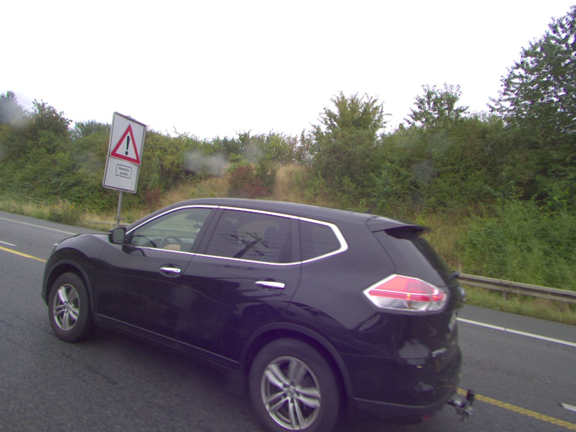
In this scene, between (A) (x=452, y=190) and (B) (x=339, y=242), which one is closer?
(B) (x=339, y=242)

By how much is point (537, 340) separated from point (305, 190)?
53.3 feet

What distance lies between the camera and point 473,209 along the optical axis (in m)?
17.9

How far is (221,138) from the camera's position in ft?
107

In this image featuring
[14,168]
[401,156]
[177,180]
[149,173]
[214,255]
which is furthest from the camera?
[14,168]

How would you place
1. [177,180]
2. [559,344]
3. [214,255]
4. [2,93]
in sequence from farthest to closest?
[2,93]
[177,180]
[559,344]
[214,255]

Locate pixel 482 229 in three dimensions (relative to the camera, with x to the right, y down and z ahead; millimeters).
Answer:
(8275, 554, 16199)

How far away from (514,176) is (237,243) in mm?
17588

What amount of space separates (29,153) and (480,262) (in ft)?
131

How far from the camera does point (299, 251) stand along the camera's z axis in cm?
410

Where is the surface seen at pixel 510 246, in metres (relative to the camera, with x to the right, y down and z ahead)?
(7.25, 0.96, 12.44)

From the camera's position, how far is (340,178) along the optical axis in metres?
22.2

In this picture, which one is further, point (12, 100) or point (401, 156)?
point (12, 100)

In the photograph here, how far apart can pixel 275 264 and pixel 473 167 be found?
1955cm

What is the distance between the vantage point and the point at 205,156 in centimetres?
2851

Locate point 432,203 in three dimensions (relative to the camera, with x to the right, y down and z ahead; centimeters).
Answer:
(712, -59, 1878)

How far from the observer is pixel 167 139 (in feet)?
101

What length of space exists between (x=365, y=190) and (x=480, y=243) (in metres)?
7.58

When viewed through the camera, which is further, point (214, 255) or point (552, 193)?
point (552, 193)

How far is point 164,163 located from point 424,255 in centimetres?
2711

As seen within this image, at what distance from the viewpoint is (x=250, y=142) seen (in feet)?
108

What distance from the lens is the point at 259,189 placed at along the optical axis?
883 inches

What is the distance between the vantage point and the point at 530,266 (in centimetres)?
1174
